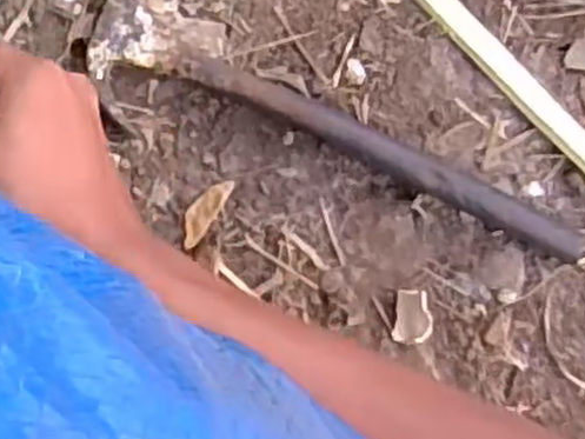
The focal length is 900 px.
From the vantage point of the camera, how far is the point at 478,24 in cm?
53.2

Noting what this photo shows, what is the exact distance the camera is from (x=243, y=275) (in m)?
0.526

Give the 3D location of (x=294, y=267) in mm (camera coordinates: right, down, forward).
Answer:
(1, 27, 528)

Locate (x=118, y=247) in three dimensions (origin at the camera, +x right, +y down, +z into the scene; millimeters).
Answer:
(-69, 11, 359)

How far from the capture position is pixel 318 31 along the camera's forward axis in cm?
52.6

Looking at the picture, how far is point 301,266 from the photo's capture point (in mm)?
528

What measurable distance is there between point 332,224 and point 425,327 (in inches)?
3.10

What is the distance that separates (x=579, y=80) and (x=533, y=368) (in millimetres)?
178

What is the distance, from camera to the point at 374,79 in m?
0.531

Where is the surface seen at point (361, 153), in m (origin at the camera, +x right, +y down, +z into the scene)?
(0.040, -0.038, 0.511)

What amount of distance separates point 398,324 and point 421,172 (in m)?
0.090

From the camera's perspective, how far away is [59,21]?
0.498 metres

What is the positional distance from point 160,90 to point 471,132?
189mm

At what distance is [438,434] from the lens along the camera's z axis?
34.3 cm

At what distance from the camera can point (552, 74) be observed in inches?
21.85

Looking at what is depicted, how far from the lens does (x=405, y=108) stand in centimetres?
53.5

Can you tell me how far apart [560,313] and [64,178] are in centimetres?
33.2

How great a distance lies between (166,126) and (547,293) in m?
0.250
